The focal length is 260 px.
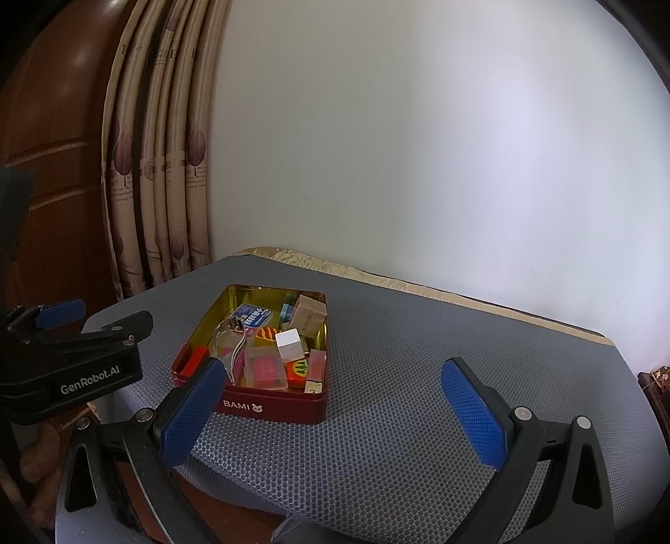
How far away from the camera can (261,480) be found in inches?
7.39

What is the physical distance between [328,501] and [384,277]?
57.3 cm

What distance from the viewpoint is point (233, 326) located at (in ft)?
1.11

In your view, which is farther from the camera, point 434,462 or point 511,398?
point 511,398

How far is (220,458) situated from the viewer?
0.661ft

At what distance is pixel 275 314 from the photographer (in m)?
0.45

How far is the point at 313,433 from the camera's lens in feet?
0.81

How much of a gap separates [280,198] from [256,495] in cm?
73.6

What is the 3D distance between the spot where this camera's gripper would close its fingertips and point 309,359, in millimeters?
191

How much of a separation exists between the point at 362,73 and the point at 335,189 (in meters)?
0.35

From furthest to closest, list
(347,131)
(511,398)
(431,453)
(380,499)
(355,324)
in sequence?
(347,131) > (355,324) > (511,398) > (431,453) > (380,499)

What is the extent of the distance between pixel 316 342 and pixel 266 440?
16.3 cm

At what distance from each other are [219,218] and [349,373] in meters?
0.78

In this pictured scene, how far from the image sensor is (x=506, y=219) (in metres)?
0.51

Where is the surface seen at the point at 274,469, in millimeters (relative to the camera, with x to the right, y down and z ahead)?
(-57, 180, 201)

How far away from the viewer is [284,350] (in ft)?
1.02

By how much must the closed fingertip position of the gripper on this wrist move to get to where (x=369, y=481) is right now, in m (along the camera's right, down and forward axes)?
(0.035, 0.152, 0.065)

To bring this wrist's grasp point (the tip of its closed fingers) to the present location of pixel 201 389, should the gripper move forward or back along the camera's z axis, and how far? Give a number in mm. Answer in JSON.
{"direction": "back", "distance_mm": 46}

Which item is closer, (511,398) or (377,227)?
(511,398)

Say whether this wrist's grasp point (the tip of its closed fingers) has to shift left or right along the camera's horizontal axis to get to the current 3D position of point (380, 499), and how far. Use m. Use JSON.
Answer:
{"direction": "right", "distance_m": 0.042}

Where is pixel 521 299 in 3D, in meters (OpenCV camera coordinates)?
(0.514, 0.039, 0.564)

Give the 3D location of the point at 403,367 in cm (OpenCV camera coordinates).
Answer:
(10.3, 12.1, 35.7)

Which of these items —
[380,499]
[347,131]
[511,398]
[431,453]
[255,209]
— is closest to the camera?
[380,499]

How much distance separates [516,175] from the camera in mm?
462

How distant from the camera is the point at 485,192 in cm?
51.5

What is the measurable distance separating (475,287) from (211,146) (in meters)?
0.98
